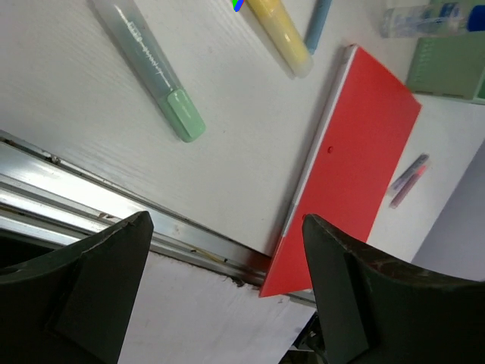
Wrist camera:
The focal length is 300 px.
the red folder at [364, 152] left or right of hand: right
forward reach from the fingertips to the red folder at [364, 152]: 8.3 in
